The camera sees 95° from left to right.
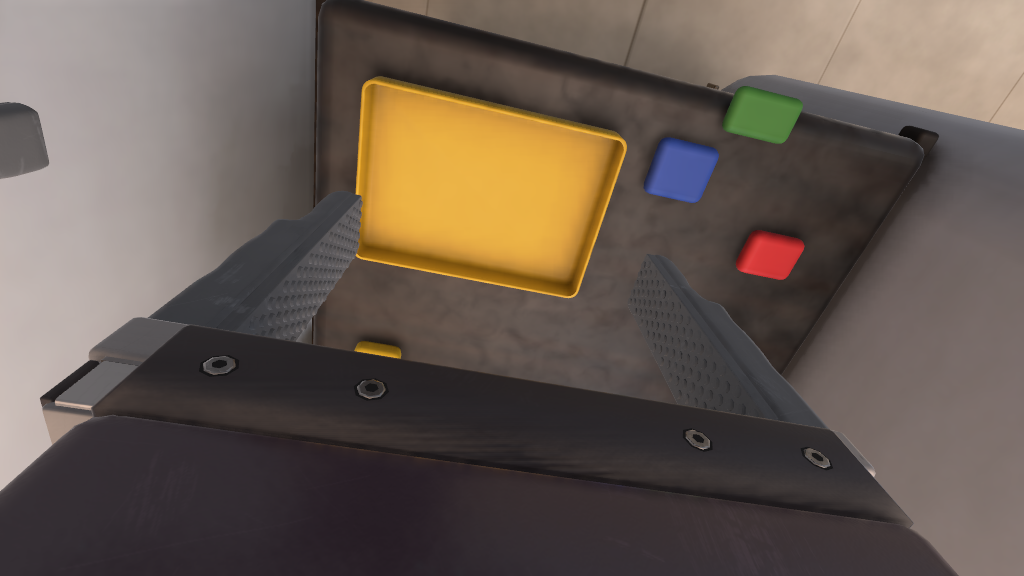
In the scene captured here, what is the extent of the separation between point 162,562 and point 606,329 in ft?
1.642

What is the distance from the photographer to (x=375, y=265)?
18.89 inches

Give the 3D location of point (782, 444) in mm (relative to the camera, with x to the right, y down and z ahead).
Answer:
(44, 26, 77)

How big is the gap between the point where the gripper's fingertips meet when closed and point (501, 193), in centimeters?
26.5

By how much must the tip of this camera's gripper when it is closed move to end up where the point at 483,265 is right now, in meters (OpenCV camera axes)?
(-0.025, -0.009, 0.291)

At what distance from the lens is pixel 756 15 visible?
1013 mm

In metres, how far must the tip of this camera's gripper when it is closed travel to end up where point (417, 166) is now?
0.272

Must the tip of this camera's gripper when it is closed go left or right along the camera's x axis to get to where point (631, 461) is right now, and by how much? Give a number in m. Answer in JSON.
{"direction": "right", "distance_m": 0.020}

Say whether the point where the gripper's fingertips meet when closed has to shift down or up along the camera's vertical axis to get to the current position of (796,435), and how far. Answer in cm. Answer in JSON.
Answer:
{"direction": "down", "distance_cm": 3.9}

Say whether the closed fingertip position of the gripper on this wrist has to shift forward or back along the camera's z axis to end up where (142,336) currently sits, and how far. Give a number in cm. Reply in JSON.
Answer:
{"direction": "back", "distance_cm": 10.5}

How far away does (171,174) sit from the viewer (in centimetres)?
58.3

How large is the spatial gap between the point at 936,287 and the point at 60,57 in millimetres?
787

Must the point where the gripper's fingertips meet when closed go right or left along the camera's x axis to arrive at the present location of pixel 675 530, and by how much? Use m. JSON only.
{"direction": "right", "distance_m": 0.023}

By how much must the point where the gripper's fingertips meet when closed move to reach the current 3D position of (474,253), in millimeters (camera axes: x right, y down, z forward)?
(-34, -21, 285)

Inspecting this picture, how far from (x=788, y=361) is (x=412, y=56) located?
1.698 feet

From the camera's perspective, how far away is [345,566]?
0.145 ft

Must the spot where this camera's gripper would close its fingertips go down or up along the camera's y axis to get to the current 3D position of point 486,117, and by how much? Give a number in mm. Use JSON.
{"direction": "up", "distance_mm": 133}

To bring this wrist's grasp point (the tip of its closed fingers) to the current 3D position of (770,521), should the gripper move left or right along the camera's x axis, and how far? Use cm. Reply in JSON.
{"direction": "right", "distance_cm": 3.7}

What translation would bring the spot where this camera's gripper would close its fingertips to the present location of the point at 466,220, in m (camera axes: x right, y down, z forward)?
(-0.040, -0.051, 0.268)

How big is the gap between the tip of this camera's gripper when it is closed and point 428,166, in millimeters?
269
